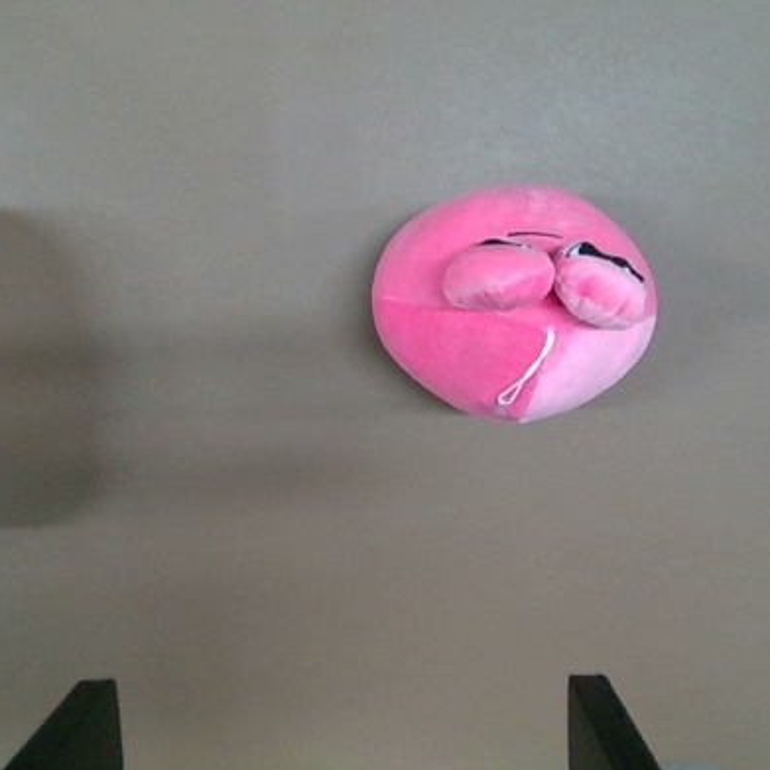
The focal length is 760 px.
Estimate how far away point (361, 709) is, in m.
0.671
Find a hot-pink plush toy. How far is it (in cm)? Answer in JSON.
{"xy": [514, 300], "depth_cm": 40.0}
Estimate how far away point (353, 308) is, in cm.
58.5
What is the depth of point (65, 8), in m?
0.537
